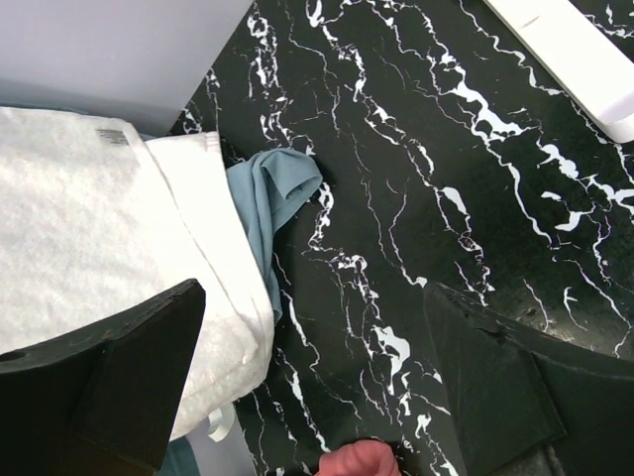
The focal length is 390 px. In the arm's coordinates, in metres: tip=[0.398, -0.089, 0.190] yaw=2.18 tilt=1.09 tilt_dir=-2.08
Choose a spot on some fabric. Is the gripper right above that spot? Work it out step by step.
Fabric: at (271, 185)
Going straight down, the gripper lands at: (469, 280)
Error right in the image ~ -0.199 m
Error up in the image ~ 0.092 m
Image right, in the arm's axes = (cos(yaw), sin(yaw)) = (cos(2.18), sin(2.18)) = (-0.572, 0.820)
Image up, in the arm's axes = (-sin(yaw), cos(yaw)) = (-0.820, -0.572)
Move = error right * image right + error up * image up = -0.199 * (-0.572, 0.820) + 0.092 * (-0.820, -0.572) = (0.038, -0.216) m
Goal = tip + move = (0.398, -0.089) + (0.038, -0.216) = (0.436, -0.305) m
Distance to move = sqrt(0.038**2 + (-0.216)**2) = 0.219 m
Lined up (within 0.02 m)? 0.219 >= 0.02, so no
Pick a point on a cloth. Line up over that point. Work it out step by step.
Cloth: at (367, 456)
Going straight down, the gripper lands at: (469, 280)
Error right in the image ~ -0.083 m
Error up in the image ~ -0.151 m
Image right, in the arm's axes = (cos(yaw), sin(yaw)) = (cos(2.18), sin(2.18)) = (-0.572, 0.820)
Image up, in the arm's axes = (-sin(yaw), cos(yaw)) = (-0.820, -0.572)
Move = error right * image right + error up * image up = -0.083 * (-0.572, 0.820) + (-0.151) * (-0.820, -0.572) = (0.171, 0.018) m
Goal = tip + move = (0.398, -0.089) + (0.171, 0.018) = (0.569, -0.071) m
Distance to move = sqrt(0.171**2 + 0.018**2) = 0.172 m
Lined up already (within 0.02 m)? 0.172 >= 0.02, so no
